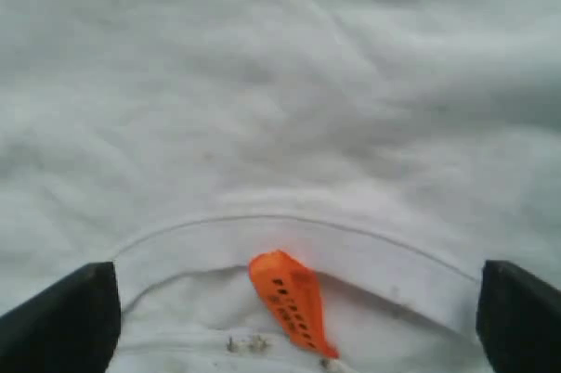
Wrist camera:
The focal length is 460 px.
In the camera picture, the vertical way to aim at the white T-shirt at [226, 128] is up.
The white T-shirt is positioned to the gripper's left.
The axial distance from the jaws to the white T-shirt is 5 centimeters.
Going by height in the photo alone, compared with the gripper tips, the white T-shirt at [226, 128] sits higher.
